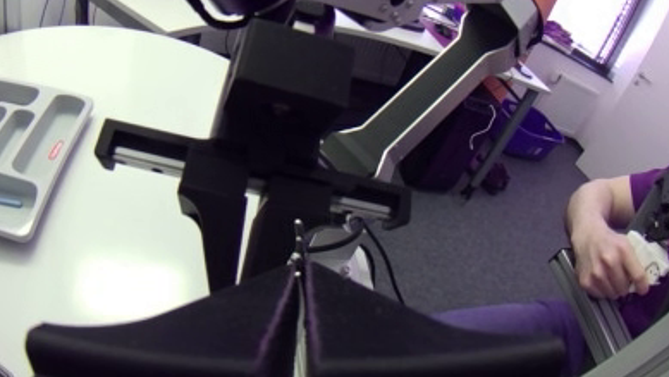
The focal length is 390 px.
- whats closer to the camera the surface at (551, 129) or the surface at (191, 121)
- The nearer one is the surface at (191, 121).
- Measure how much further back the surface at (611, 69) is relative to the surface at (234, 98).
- Roughly 2.79 m farther from the camera.
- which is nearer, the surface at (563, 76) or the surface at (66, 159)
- The surface at (66, 159), I think.
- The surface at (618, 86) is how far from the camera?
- I'd estimate 2.81 m.
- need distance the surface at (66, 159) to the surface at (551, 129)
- About 3.09 m, straight-line.
